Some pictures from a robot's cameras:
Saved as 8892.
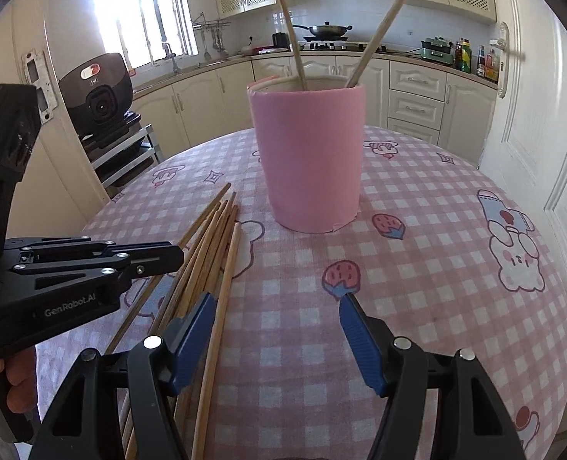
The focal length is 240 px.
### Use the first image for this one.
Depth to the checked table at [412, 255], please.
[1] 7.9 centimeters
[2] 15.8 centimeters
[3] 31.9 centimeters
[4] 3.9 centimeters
2

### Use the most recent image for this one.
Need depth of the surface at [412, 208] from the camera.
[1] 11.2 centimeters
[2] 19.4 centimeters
2

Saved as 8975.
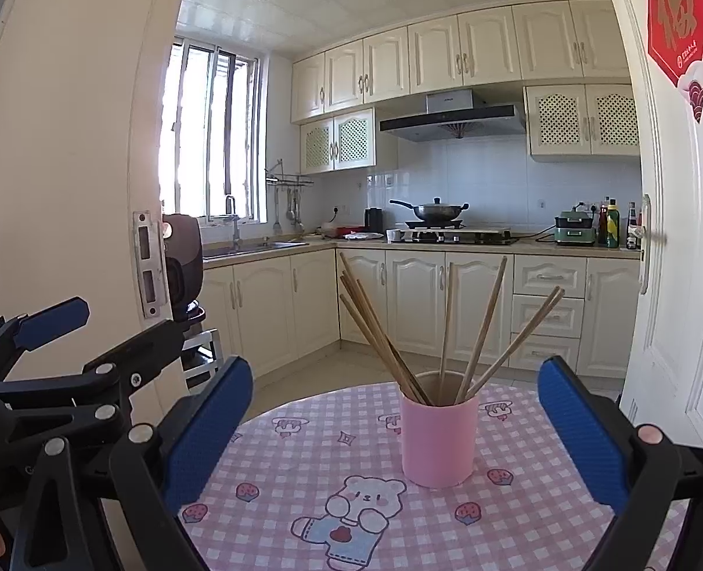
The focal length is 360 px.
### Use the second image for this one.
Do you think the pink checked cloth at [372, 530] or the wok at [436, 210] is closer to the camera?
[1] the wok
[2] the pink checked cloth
2

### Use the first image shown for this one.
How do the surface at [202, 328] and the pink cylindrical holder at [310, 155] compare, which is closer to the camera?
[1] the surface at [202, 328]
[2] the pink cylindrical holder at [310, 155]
1

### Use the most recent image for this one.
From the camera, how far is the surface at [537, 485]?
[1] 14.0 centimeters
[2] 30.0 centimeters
2

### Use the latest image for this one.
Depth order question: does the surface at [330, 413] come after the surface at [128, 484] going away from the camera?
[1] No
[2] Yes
2

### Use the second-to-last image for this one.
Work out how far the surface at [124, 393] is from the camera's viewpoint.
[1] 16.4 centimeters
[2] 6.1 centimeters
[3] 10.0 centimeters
3

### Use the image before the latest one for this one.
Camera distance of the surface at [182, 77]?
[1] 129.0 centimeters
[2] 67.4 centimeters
1

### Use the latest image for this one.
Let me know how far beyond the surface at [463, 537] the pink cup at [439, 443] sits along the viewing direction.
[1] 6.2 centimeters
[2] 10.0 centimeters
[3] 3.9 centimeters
1

